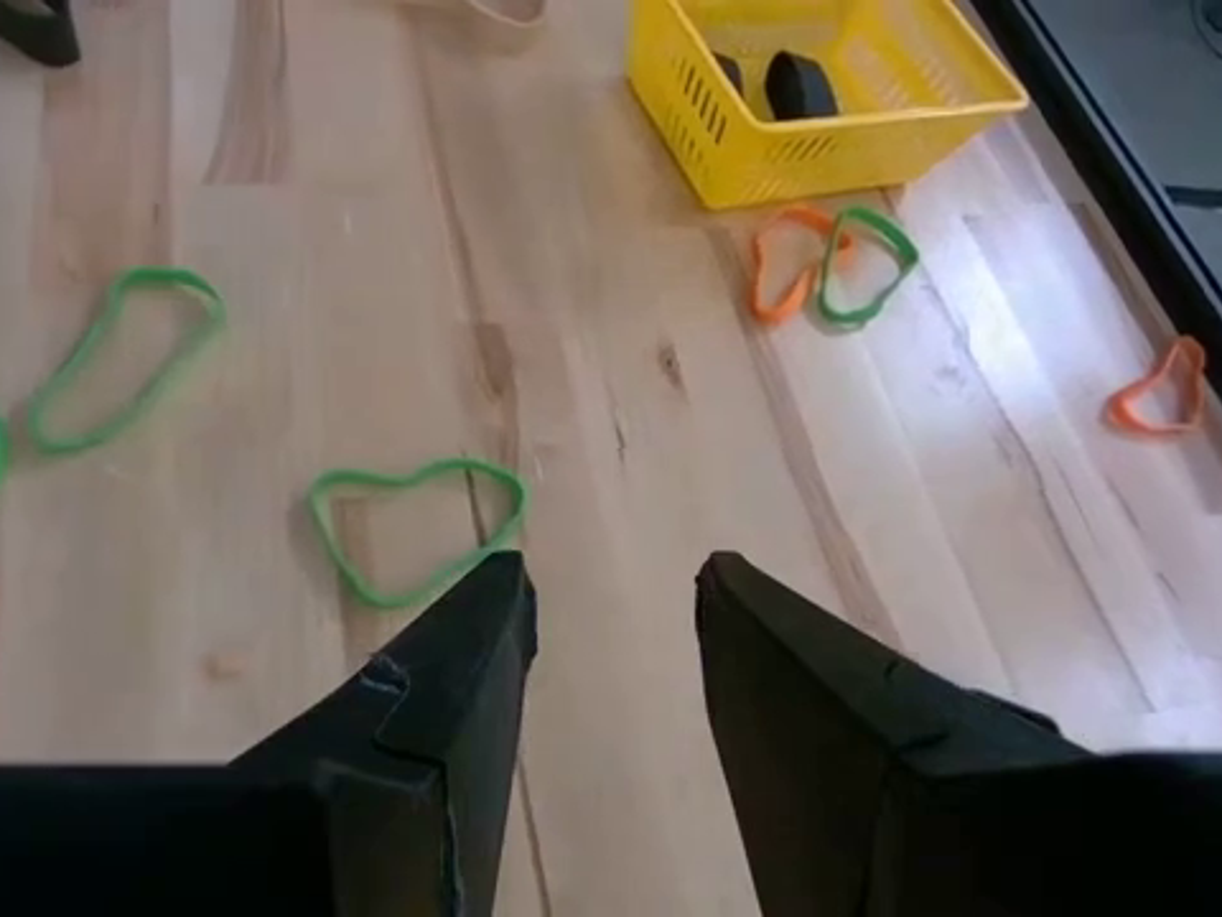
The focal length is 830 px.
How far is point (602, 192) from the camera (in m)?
0.345
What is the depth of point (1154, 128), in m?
2.277
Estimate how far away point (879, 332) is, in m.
0.348
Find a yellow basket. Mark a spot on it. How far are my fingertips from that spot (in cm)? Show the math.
Where the fingertips would meet: pixel (629, 592), depth ≈ 10.9 cm
Yellow basket: pixel (922, 85), depth ≈ 38.9 cm
Forward = object depth - fingertip depth = 38.9 - 10.9 = 28.0 cm
Right of the fingertips ≈ 16.7 cm
Down from the fingertips ≈ -19.2 cm
Distance = √(forward² + right² + down²) = √(28.0² + 16.7² + (-19.2)²) = 37.8 cm
